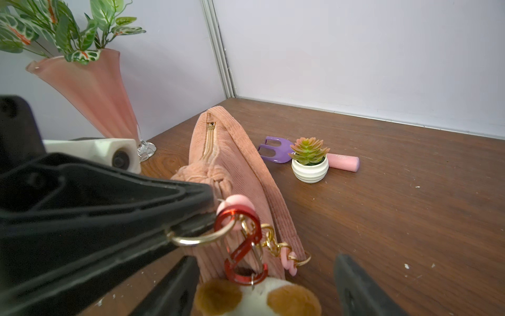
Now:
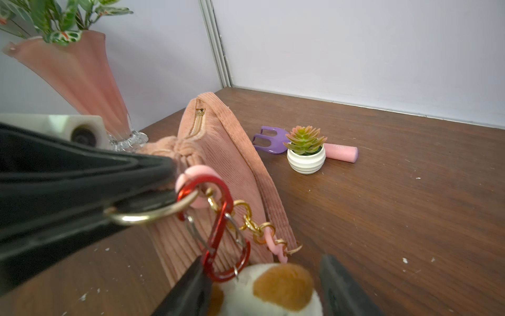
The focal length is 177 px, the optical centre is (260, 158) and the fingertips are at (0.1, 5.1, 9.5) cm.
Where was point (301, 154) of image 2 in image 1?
[305, 164]
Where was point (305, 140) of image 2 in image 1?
[309, 151]
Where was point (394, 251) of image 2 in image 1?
[396, 257]
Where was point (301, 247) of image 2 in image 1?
[309, 258]
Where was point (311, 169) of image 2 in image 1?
[315, 178]
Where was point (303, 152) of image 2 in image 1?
[308, 162]
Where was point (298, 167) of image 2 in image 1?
[302, 176]
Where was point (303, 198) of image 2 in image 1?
[307, 206]
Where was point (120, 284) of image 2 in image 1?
[134, 290]
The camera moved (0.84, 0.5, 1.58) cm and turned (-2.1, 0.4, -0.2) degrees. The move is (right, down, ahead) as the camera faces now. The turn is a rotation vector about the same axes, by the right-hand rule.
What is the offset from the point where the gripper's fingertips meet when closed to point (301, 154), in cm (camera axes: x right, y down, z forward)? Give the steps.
Same point in image 1: (305, 164)
Lens distortion: small
With the camera's turn undone = (305, 164) rotated by (2.1, -0.4, 0.2) degrees = (304, 158)
Shift in y = 158 - 154 = 4 px, too small to triangulate
Estimated depth: about 29.3 cm
Right of the camera = (x - centre x) * depth / focal length = (301 - 260) * 29.3 / 177 = 6.8 cm
Down from the camera = (y - centre y) * depth / focal length = (154 - 158) * 29.3 / 177 = -0.7 cm
From the fingertips = (right, down, depth) - fingertips = (6.8, -0.7, 29.3) - (0.1, 5.1, 9.5) = (6.7, -5.8, 19.8) cm
Would closing now pinch that exact spot? no
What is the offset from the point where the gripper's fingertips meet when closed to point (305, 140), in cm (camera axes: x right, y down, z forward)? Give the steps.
Same point in image 1: (309, 151)
Lens distortion: small
With the camera's turn undone = (309, 151) rotated by (2.1, -0.4, 0.2) degrees = (308, 145)
Shift in y = 145 - 140 = 5 px, too small to triangulate
Estimated depth: about 28.4 cm
Right of the camera: about 7.2 cm
Down from the camera: about -2.7 cm
From the fingertips = (right, down, depth) - fingertips = (7.2, -2.7, 28.4) - (0.1, 5.1, 9.5) = (7.1, -7.8, 18.9) cm
Would closing now pinch that exact spot? no
